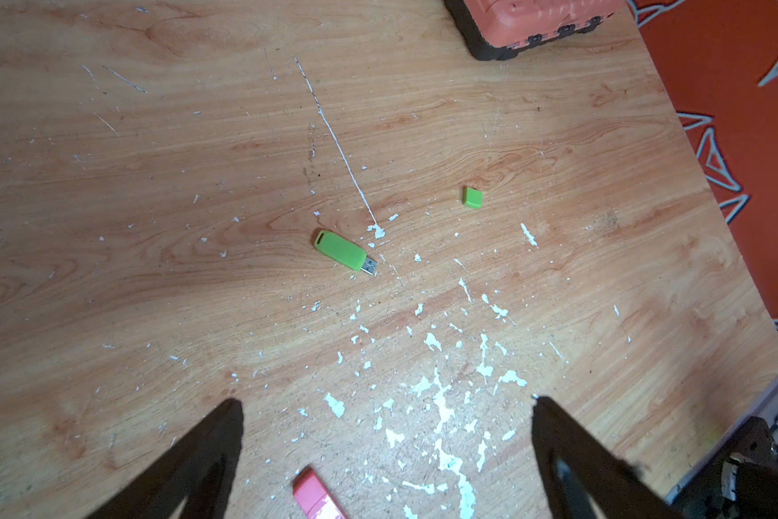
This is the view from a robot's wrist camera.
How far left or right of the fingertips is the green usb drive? Estimate: 48 millimeters left.
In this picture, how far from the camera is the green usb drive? Maybe 251 millimeters.
